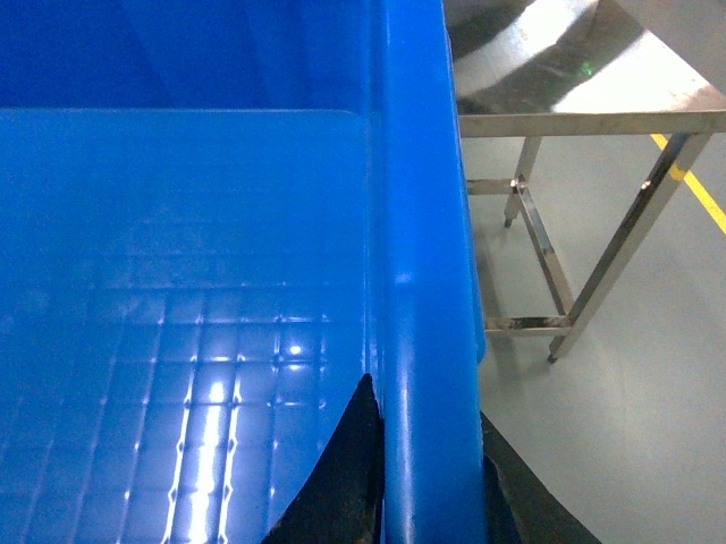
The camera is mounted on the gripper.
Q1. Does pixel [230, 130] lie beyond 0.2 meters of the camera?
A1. yes

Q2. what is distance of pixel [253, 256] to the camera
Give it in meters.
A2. 0.258

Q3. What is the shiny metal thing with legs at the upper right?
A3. It looks like a stainless steel table.

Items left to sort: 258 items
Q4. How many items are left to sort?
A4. 258 items.

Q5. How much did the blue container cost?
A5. Can't tell from the photo.

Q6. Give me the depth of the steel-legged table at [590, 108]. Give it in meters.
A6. 0.668

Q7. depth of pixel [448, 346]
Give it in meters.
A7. 0.077

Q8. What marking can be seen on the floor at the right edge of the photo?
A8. There is a yellow line on the floor.

